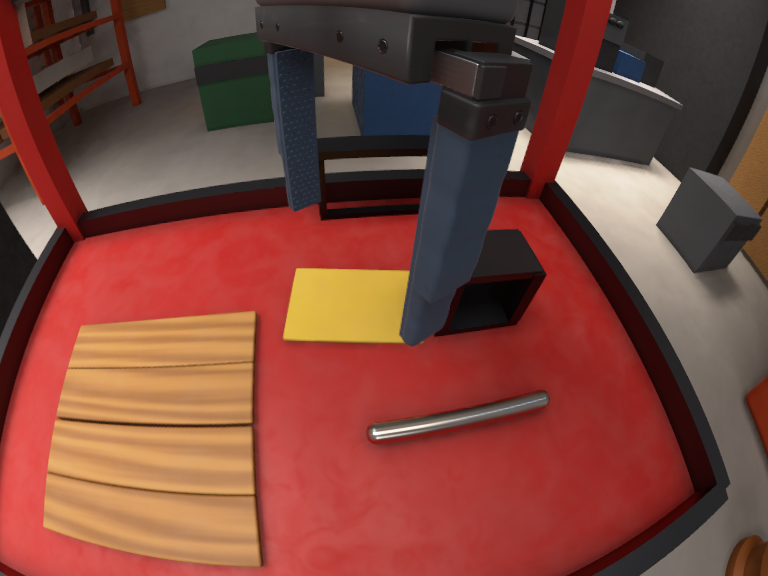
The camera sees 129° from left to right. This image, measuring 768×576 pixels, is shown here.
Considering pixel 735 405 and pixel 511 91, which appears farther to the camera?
pixel 735 405

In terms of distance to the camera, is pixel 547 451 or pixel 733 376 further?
pixel 733 376

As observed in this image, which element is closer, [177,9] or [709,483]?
[709,483]

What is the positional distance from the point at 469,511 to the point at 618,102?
10.921 feet

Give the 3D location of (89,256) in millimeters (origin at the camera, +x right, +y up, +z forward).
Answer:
(-518, 55, 442)

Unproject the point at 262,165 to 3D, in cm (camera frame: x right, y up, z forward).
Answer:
(-80.7, 81.3, 207.3)

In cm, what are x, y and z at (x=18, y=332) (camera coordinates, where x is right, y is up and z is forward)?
(-55.7, -6.8, 30.2)

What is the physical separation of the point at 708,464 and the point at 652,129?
3650 mm

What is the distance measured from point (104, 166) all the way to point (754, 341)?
17.351ft

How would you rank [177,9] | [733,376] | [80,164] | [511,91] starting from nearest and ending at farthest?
1. [511,91]
2. [733,376]
3. [80,164]
4. [177,9]

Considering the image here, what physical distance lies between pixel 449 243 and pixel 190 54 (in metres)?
5.534

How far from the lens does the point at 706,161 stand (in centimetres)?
227.2

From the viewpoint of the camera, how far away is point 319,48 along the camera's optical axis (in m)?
0.102

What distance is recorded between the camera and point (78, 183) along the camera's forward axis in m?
2.011

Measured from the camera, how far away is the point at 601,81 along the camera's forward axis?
204.8cm

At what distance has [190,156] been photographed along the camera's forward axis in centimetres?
218.0

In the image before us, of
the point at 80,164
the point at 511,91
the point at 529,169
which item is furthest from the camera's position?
the point at 80,164

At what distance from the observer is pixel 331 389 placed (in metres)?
0.342

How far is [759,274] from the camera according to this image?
1.824m

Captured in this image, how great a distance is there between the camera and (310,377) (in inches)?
13.74

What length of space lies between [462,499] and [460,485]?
1.4cm

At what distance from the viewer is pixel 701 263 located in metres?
1.619

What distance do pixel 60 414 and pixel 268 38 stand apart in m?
0.457
